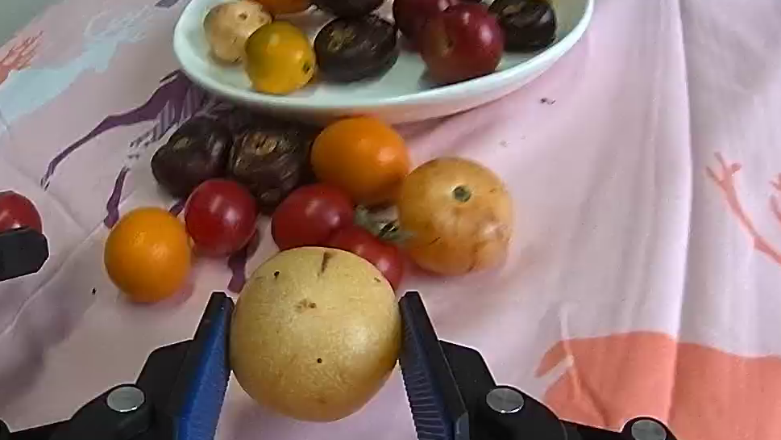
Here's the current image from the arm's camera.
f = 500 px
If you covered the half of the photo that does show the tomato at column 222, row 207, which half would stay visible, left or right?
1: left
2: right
2
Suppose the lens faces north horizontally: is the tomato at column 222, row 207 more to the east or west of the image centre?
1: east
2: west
2
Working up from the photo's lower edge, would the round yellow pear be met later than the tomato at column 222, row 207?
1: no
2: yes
1
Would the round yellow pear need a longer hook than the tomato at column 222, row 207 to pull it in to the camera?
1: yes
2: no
2
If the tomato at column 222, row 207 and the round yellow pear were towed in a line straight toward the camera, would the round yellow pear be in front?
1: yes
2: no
1
